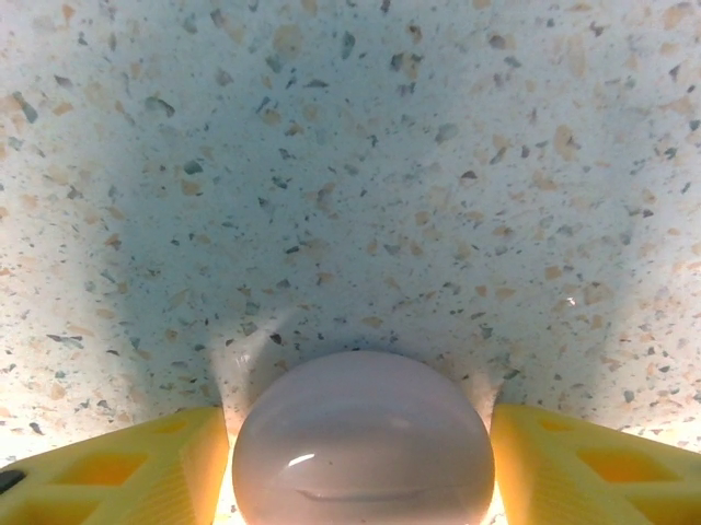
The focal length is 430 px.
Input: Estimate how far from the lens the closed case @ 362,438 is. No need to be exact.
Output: About 8 cm
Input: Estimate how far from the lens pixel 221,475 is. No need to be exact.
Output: About 9 cm
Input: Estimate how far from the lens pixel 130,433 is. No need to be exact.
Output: About 8 cm
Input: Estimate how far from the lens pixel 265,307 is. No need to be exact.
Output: About 8 cm
